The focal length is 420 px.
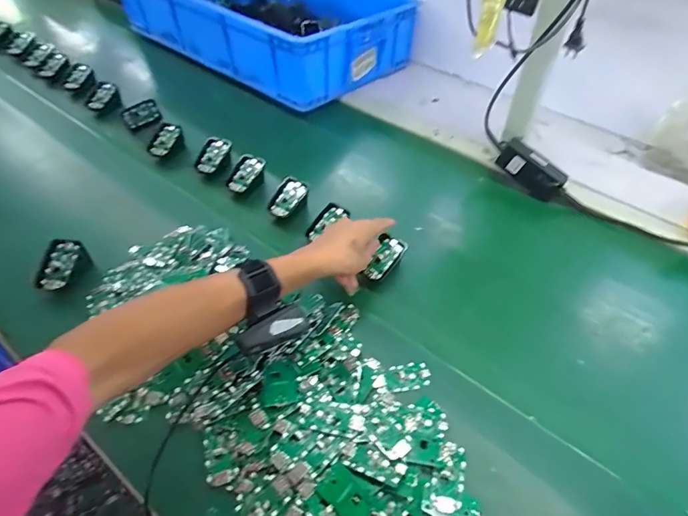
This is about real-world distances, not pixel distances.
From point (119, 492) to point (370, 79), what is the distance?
963 mm

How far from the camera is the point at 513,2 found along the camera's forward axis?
22.21 inches

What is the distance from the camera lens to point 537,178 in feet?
2.201

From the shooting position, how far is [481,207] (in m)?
0.748

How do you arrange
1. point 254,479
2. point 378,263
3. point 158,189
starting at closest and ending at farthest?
point 254,479 < point 378,263 < point 158,189

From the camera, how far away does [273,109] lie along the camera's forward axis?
0.946 metres

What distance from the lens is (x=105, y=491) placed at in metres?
0.760

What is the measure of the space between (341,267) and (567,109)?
625 millimetres

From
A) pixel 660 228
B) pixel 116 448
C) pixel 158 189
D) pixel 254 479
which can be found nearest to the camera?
pixel 254 479

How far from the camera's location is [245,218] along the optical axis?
67.2 cm

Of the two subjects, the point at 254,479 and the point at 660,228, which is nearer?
the point at 254,479

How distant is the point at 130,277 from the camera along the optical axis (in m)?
0.572

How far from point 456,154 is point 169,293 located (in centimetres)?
57.1

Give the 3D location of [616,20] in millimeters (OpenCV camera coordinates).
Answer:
(468, -409, 676)

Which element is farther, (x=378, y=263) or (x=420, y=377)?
(x=378, y=263)

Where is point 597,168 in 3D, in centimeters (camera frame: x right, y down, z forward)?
(50.4, -17.7, 78.6)

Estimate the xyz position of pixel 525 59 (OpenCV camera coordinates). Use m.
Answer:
(0.270, -0.295, 0.597)

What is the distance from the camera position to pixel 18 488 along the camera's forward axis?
263 mm

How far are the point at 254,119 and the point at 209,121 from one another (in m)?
0.095

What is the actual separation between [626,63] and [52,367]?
946 mm

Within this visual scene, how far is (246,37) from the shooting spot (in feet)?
3.054

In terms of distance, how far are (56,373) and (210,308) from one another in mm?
116

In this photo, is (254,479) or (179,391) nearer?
(254,479)
